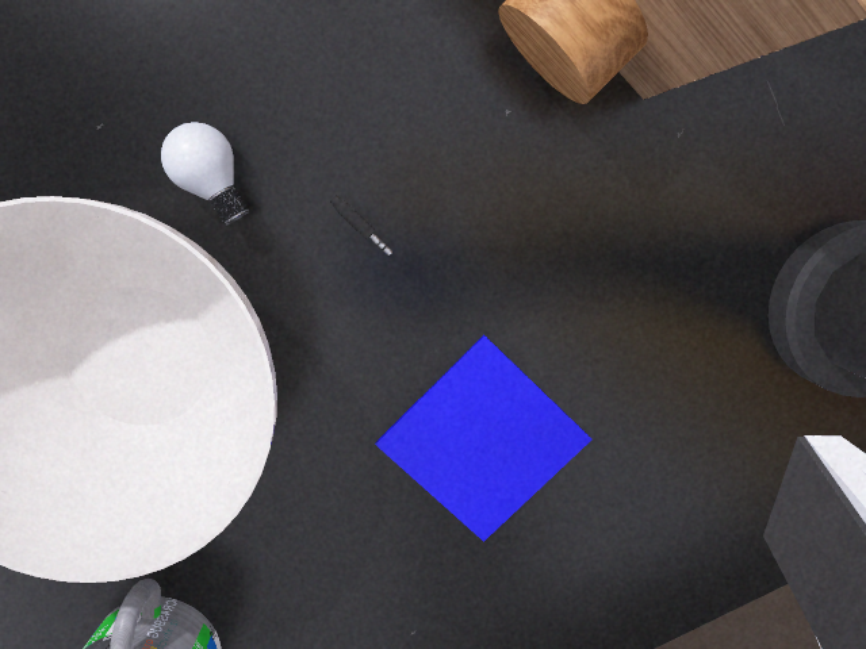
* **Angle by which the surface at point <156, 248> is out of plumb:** 38°
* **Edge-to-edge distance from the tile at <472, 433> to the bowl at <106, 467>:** 0.068 meters
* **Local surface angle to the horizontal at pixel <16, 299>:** 47°
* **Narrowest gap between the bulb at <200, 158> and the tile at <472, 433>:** 0.128 meters
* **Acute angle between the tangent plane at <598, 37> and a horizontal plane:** 22°
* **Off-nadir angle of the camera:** 12°
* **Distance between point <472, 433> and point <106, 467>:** 0.188 meters
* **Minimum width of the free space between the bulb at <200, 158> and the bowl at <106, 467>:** 0.022 meters
